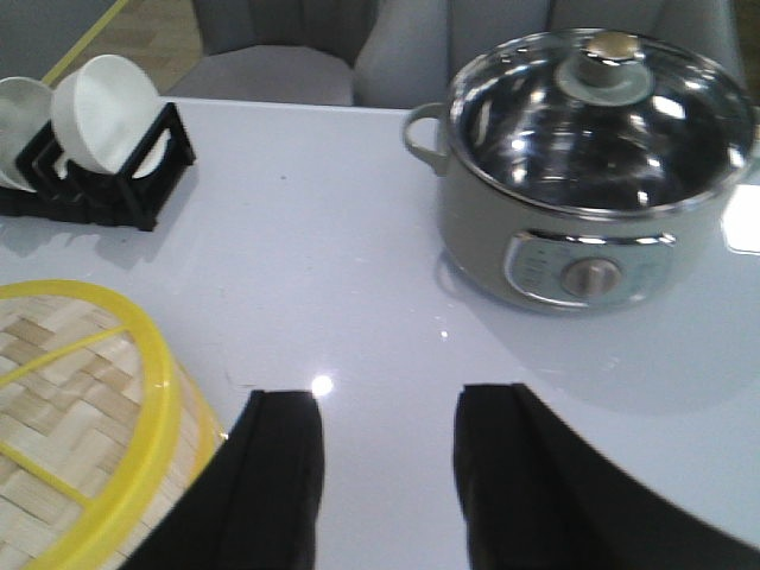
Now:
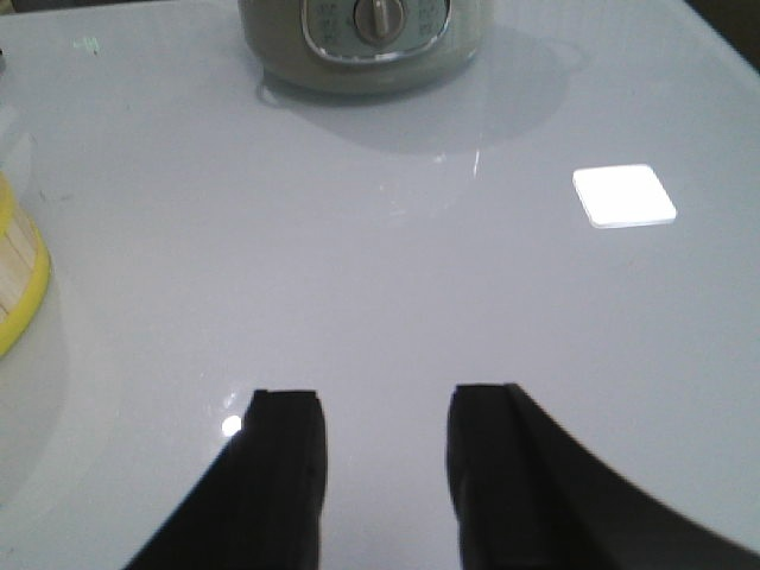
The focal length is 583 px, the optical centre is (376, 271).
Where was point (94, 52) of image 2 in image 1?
[280, 174]
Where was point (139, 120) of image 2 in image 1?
[320, 287]
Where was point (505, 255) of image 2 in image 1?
out of view
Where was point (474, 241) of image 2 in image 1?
out of view
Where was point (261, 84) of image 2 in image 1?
[441, 260]
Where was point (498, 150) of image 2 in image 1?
[692, 429]
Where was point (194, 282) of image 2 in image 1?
[366, 544]
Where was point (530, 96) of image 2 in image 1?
[734, 347]
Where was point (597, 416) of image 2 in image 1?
out of view
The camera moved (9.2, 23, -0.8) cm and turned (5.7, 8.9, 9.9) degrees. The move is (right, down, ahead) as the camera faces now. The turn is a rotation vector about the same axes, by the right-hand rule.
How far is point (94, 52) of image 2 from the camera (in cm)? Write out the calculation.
In image 1: (280, 174)
Lens distortion: small
Without the rotation = (280, 174) rotated by (-5.7, -8.9, -9.9) degrees = (175, 256)
Disparity in y = 256 − 52 = 204 px
Pixels from centre = 256 − 271 = -15 px
Depth = (focal length × move down − pixels from centre × move ahead) ÷ disparity = (583 × 23 − (-15) × (-0.8)) ÷ 204 = (13409 − 12) ÷ 204 = 13397 ÷ 204 = 65.7 cm
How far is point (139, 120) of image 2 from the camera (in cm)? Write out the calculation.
In image 1: (320, 287)
Lens distortion: small
Without the rotation = (320, 287) rotated by (-5.7, -8.9, -9.9) degrees = (235, 364)
Disparity in y = 364 − 120 = 244 px
Pixels from centre = 364 − 271 = 93 px
Depth = (focal length × move down − pixels from centre × move ahead) ÷ disparity = (583 × 23 − 93 × (-0.8)) ÷ 244 = (13409 − (-74.4)) ÷ 244 = 13483.4 ÷ 244 = 55.3 cm
